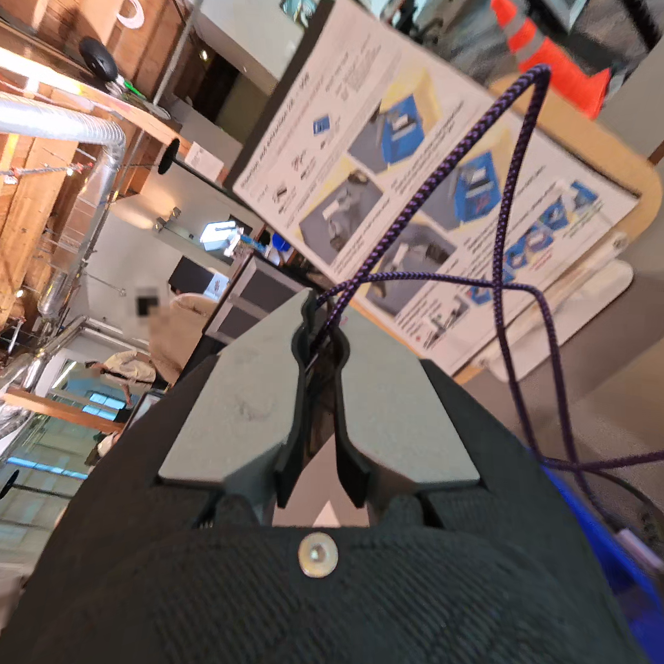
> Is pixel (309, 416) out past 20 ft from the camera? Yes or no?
No.
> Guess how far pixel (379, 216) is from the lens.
About 1.4 ft.
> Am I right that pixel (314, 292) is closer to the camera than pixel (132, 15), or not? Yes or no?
Yes.
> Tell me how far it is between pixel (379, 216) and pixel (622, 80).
About 6.6 ft.
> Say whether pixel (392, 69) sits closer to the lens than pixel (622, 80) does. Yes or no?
Yes.
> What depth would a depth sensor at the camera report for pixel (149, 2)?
About 14.3 ft.
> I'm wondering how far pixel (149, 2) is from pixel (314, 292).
About 21.9 ft.
